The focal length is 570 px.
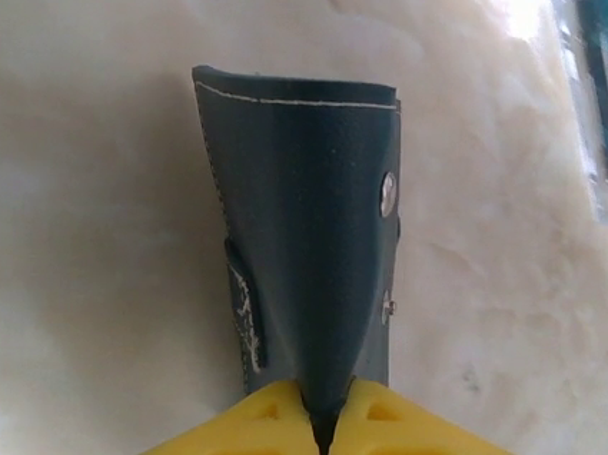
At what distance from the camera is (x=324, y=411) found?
0.080 m

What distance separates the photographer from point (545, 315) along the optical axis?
0.740ft

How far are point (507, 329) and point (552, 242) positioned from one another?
0.040 metres

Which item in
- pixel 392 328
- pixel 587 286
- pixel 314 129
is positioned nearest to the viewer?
pixel 314 129

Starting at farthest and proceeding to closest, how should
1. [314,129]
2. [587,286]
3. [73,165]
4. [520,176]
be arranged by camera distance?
1. [587,286]
2. [520,176]
3. [73,165]
4. [314,129]

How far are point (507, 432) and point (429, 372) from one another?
0.192ft

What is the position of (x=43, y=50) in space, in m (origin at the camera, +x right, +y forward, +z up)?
(-0.052, 0.113, 0.036)

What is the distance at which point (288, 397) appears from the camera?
3.37 inches

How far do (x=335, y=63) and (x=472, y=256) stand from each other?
86 millimetres

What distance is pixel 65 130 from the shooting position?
11.7 centimetres

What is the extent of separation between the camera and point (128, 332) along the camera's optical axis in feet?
0.434

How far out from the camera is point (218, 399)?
148 millimetres

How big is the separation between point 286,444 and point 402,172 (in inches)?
4.44

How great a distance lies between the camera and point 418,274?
0.182m

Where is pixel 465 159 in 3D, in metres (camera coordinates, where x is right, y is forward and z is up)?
(0.054, 0.185, 0.023)

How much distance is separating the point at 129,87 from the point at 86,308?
0.049 meters

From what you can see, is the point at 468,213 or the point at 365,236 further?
the point at 468,213

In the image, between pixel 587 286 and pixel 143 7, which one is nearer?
pixel 143 7

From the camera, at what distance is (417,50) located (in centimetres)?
16.6

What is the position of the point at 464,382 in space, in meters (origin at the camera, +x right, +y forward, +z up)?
(0.058, 0.204, -0.056)

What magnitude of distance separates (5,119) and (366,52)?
9.3 cm

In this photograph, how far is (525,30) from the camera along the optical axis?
0.628 ft
